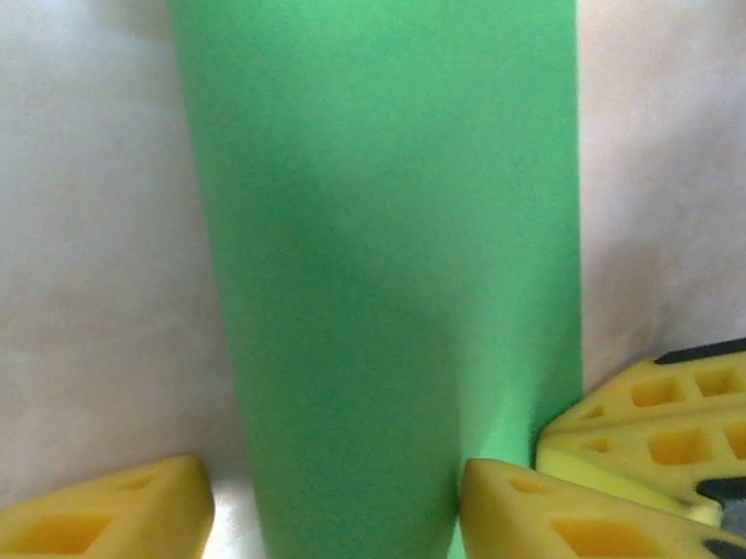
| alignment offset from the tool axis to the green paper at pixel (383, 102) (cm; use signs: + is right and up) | [+0.9, +6.0] |
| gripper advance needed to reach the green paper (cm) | 2.5 |
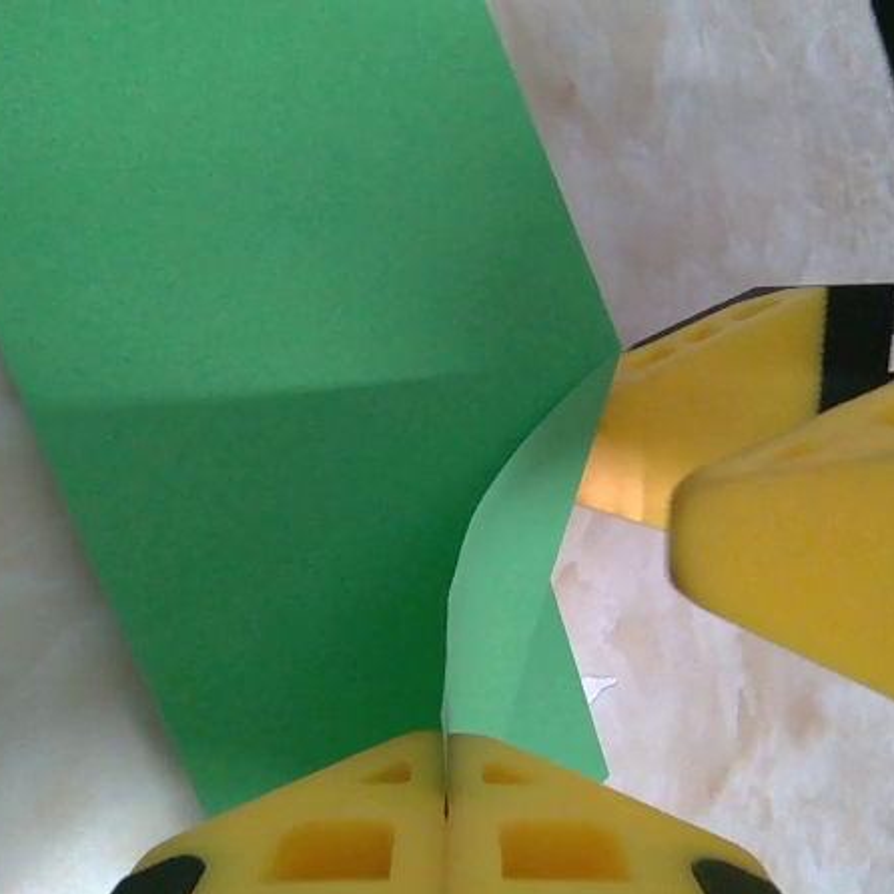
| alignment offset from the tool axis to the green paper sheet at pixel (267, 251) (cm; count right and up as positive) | [-2.9, +5.1] |
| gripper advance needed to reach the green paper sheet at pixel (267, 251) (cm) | 6.0 |
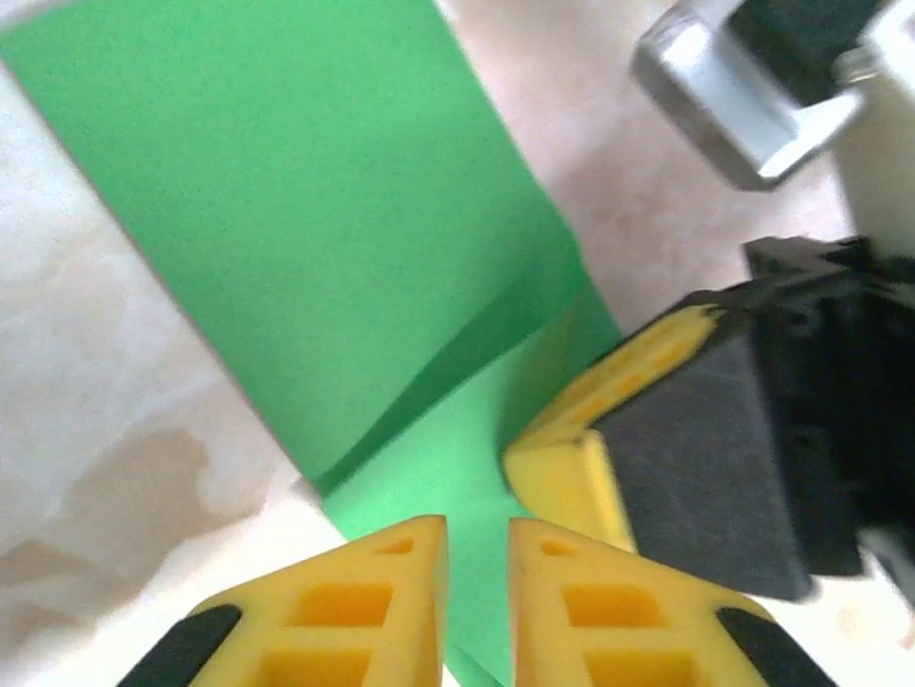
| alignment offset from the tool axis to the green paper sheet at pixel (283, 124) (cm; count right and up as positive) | [-4.5, +5.5] |
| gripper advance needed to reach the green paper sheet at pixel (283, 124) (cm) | 7.3 |
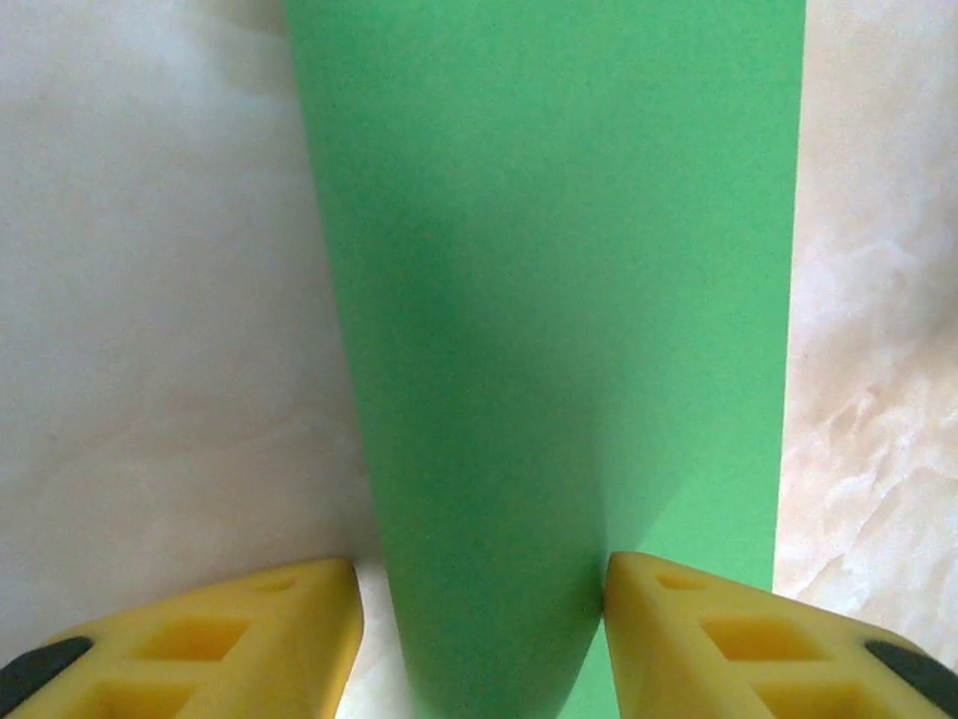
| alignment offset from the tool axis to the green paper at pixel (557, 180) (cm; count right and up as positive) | [+1.2, +5.9] |
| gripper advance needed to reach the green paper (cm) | 1.8 |
